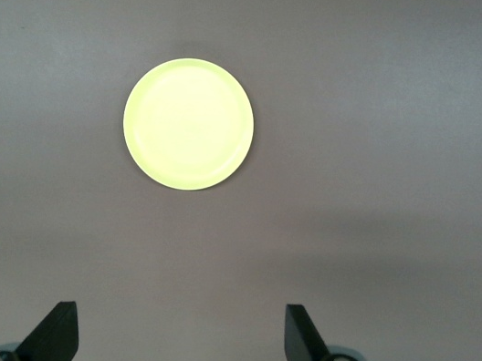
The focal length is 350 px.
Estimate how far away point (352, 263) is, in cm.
54.8
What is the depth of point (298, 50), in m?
0.499
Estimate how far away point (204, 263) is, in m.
0.555
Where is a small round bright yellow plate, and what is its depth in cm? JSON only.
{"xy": [189, 114], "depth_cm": 51.2}
